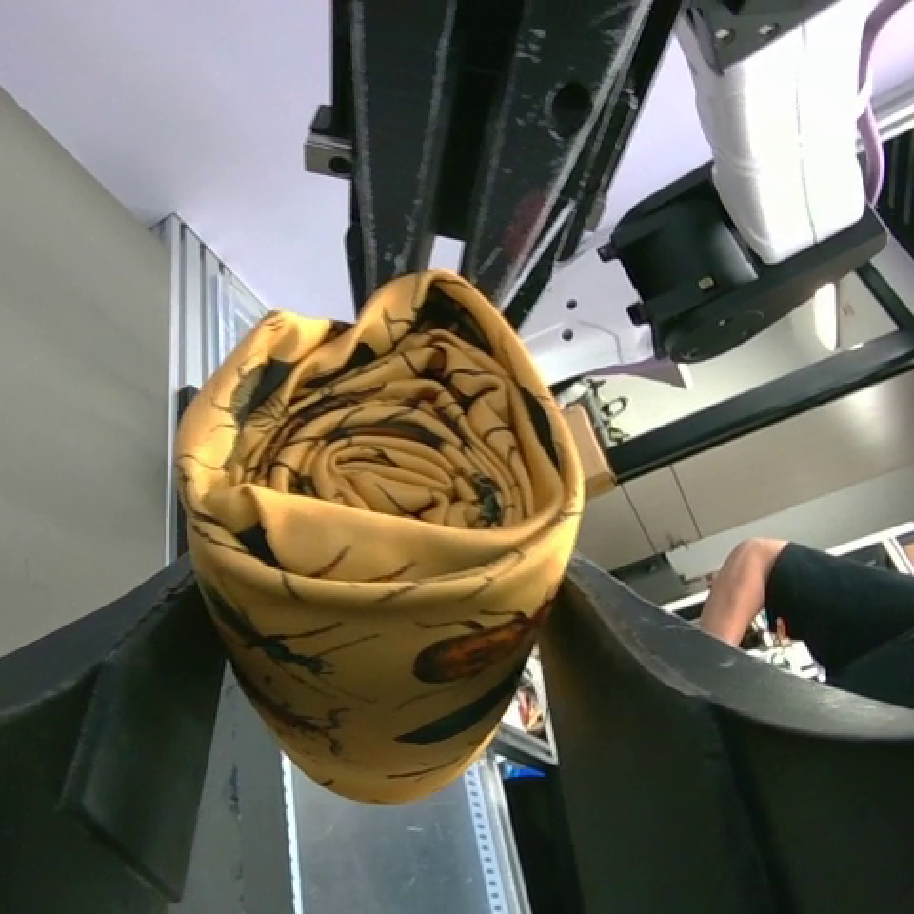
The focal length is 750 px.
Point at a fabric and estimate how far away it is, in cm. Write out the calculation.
Location: (379, 471)
Edge pixels: (310, 319), (478, 752)
Apparent span = √((478 - 310)² + (752 - 319)²) = 464 px
Physical span ≈ 7.6 cm
Distance from the camera = focal length × physical span / apparent span = 750 × 7.6 / 464 = 12.3 cm
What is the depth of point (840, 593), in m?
0.913
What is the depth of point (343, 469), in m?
0.115
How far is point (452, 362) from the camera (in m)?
0.127
